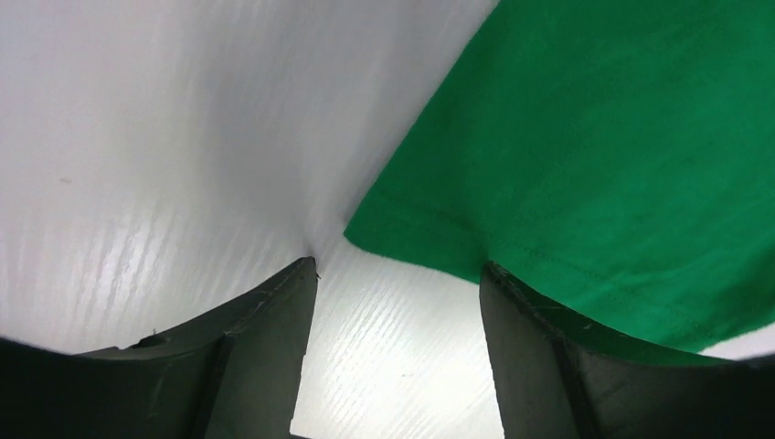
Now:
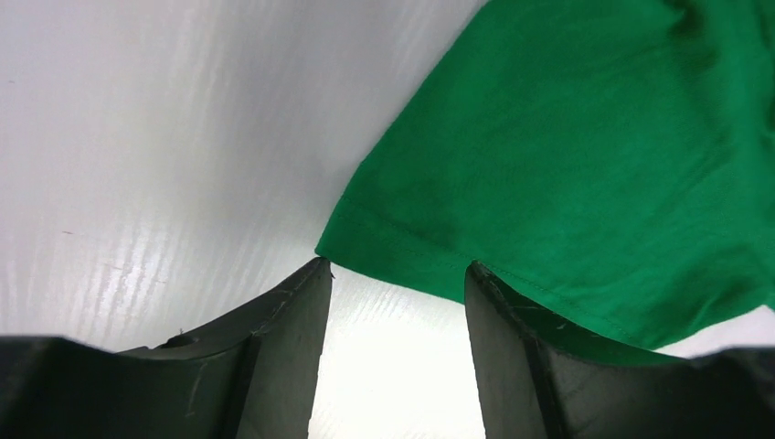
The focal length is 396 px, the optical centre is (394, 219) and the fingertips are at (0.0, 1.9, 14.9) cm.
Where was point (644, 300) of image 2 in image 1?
[715, 285]
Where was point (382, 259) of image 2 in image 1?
[418, 247]
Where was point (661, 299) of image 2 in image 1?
[734, 283]
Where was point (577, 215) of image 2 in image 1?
[639, 192]
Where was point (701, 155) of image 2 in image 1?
out of view
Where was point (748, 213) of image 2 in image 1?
out of view
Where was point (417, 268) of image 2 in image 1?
[457, 256]
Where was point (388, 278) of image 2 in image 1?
[426, 265]
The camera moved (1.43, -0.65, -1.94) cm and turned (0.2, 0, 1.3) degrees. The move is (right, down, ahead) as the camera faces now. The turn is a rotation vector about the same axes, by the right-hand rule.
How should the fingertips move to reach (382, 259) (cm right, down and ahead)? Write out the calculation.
Match in image 1: (418, 247)
Lens distortion: small
Corrected for the turn = (418, 247) rotated by (-0.2, 0, -1.3) degrees = (419, 248)
Parallax in x = 419 − 382 = 37 px
Pixels from centre = 419 − 394 = 25 px
Depth = (focal length × move right − pixels from centre × move ahead) ÷ parallax = (396 × 1.43 − 25 × (-1.94)) ÷ 37 = (566.28 − (-48.5)) ÷ 37 = 614.78 ÷ 37 = 16.6 cm
Right of the camera = (x − centre x) × depth ÷ focal length = (382 − 394) × 16.6 ÷ 396 = -0.5 cm
Down from the camera = (y − centre y) × depth ÷ focal length = (259 − 219) × 16.6 ÷ 396 = 1.7 cm
Offset = (right, down, depth) − fingertips = (-0.5, 1.7, 16.6) − (0.0, 1.9, 14.9) = (-0.5, -0.2, 1.7) cm
Between the fingers? maybe
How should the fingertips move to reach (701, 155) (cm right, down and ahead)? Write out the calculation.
Match in image 1: out of view, so can't triangulate
Depth ≈ 14.9 cm
Right of the camera = (x − centre x) × depth ÷ focal length = (701 − 394) × 14.9 ÷ 396 = 11.6 cm
Down from the camera = (y − centre y) × depth ÷ focal length = (155 − 219) × 14.9 ÷ 396 = -2.4 cm
Offset = (right, down, depth) − fingertips = (11.6, -2.4, 14.9) − (0.0, 1.9, 14.9) = (11.6, -4.3, 0.0) cm
Between the fingers? no
